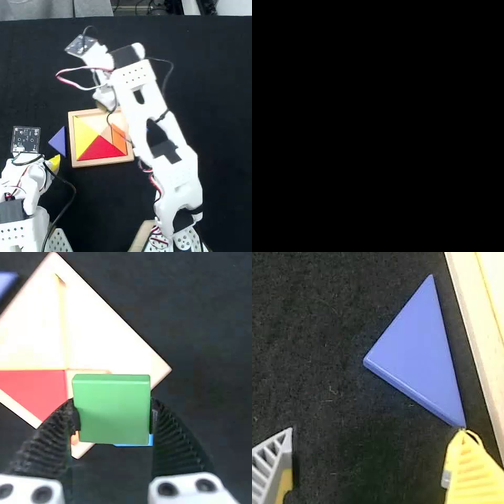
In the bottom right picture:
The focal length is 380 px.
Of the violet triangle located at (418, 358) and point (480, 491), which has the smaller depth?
Point (480, 491) is nearer.
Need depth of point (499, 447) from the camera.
It's 14.8 centimetres away.
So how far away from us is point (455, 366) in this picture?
Roughly 15.9 centimetres from the viewpoint.
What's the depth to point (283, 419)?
15.2 centimetres, roughly.
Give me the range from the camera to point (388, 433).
The camera is 15.1 centimetres from point (388, 433).
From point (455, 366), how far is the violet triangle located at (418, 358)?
roughly 1.6 centimetres
